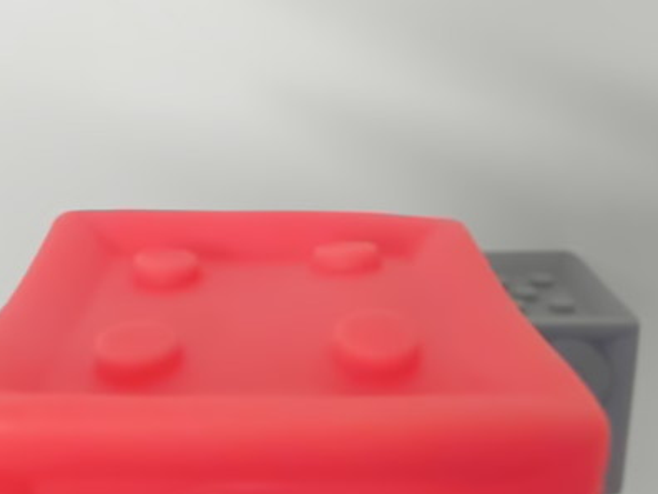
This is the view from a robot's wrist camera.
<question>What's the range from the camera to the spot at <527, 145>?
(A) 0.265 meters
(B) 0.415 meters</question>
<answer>(A)</answer>
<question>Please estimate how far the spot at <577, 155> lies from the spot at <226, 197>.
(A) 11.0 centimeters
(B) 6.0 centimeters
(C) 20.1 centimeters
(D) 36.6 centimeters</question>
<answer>(A)</answer>
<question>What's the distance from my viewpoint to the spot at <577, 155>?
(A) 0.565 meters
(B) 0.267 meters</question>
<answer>(B)</answer>
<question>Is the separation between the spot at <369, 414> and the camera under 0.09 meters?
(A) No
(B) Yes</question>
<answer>(B)</answer>
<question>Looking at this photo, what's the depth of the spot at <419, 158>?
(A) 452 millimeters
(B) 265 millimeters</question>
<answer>(B)</answer>
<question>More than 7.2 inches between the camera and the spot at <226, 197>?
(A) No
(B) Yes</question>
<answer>(B)</answer>
